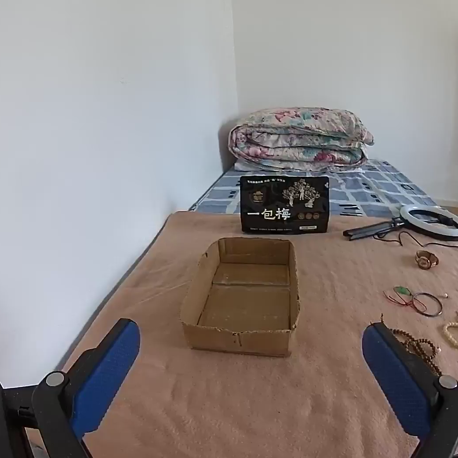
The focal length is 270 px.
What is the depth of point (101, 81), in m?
0.423
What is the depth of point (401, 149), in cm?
158.7
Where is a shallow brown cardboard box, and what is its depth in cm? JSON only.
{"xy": [241, 302], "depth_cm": 48.4}
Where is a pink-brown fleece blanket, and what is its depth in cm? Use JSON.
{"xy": [280, 425], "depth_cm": 28.1}
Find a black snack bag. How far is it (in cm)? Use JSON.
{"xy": [280, 203], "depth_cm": 68.9}
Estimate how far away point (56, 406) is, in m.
0.053
